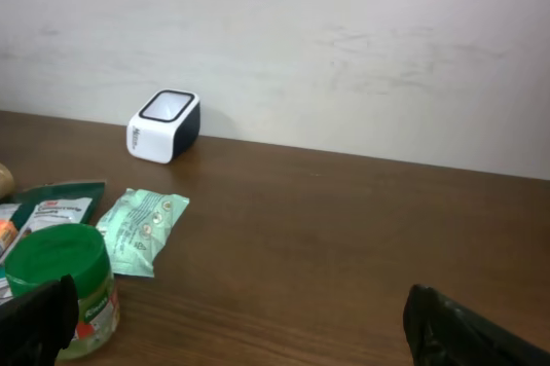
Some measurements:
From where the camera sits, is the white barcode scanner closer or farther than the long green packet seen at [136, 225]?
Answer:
farther
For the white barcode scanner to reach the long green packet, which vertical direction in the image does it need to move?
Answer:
down
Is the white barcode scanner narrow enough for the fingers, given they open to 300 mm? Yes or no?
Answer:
yes
